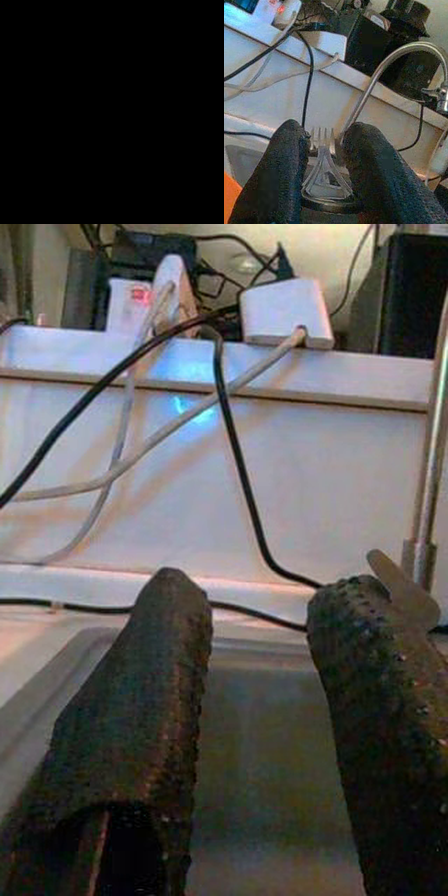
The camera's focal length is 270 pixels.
proximity winner the fork near (324, 156) vs the point at (364, 77): fork near (324, 156)
proximity winner the point at (417, 10) vs the point at (284, 8): point at (284, 8)
proximity winner the point at (280, 66) vs the point at (275, 187): point at (275, 187)
3D distance between the point at (280, 66) and the fork near (324, 156) (inches): 18.6
